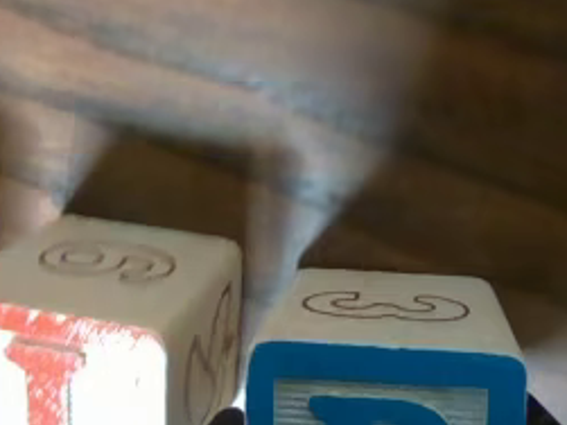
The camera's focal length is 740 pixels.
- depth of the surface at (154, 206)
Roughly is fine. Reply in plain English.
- Roughly 4 inches.
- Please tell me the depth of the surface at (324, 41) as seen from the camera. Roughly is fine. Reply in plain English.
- About 4 inches.
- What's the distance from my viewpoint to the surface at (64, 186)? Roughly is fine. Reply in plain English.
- Estimated at 5 inches.
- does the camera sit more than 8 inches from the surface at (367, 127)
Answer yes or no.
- No.
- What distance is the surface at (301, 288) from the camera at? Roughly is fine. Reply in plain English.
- I'd estimate 4 inches.
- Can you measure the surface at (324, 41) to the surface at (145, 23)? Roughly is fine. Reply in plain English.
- Roughly 1 inch in a straight line.
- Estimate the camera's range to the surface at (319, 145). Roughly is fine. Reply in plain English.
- Roughly 4 inches from the viewpoint.
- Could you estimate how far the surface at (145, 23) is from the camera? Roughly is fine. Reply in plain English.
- The camera is 4 inches from the surface at (145, 23).
